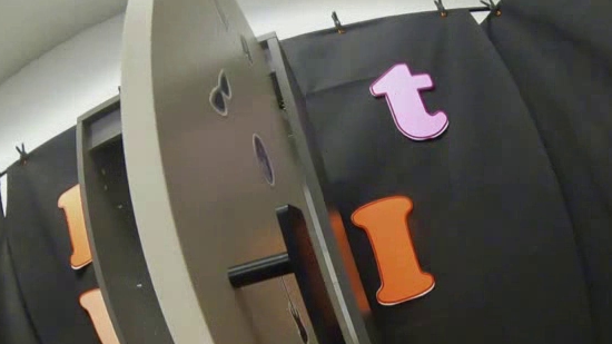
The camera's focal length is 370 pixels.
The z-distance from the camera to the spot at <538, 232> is 69.8 centimeters.
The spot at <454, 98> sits 84.8 centimeters from the camera.
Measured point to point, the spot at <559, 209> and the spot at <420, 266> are 39.1 centimeters apart.
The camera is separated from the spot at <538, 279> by 66.2 centimeters.
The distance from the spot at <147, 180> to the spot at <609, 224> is 90.5 centimeters.
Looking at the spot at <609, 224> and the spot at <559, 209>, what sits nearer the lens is the spot at <609, 224>.
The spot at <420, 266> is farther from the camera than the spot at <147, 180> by 61.0 centimeters.
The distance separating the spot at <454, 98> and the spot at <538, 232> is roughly 43.3 centimeters.
